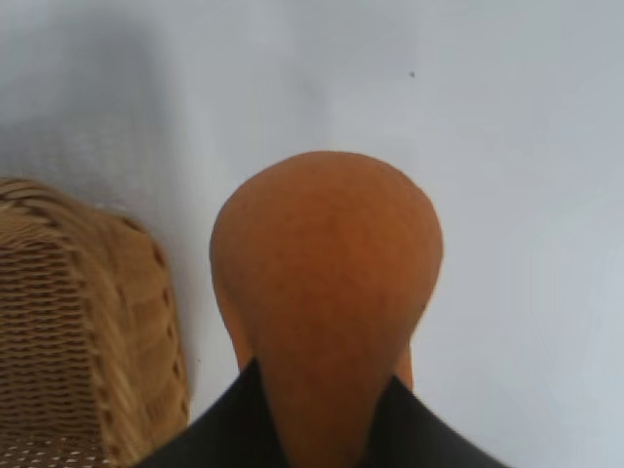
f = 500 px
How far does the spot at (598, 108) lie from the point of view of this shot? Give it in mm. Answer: Roughly 224 millimetres
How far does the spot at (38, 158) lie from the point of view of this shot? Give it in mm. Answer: Roughly 292 millimetres
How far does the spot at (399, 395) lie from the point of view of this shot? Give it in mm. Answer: Roughly 88 millimetres
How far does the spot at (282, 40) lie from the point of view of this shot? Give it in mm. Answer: Roughly 252 millimetres
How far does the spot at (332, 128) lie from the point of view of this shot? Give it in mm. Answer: Roughly 251 millimetres
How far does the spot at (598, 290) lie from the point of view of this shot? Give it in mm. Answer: Roughly 235 millimetres
